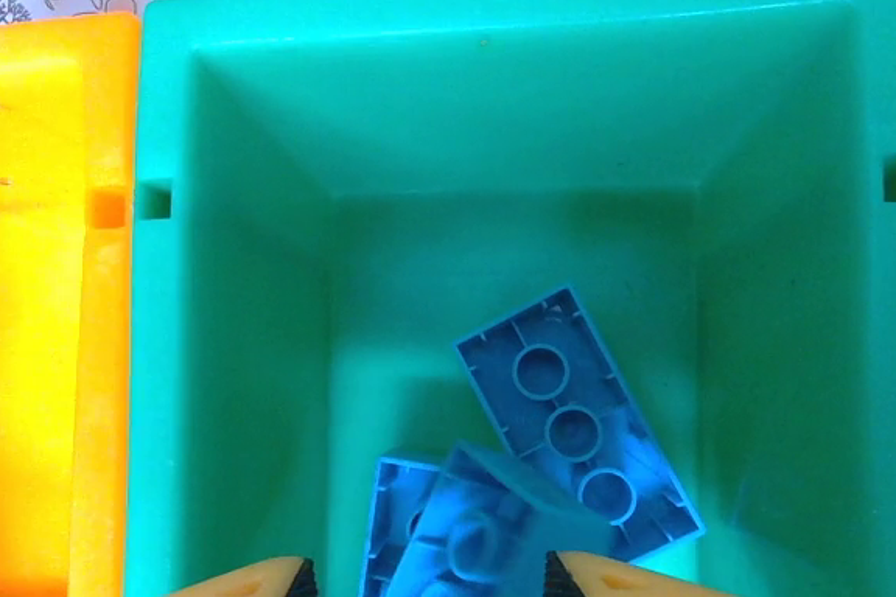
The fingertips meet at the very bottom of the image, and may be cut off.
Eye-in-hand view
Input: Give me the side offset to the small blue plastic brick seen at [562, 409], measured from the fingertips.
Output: 1.2 inches to the right.
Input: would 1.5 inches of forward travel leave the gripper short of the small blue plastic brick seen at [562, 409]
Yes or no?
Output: Yes.
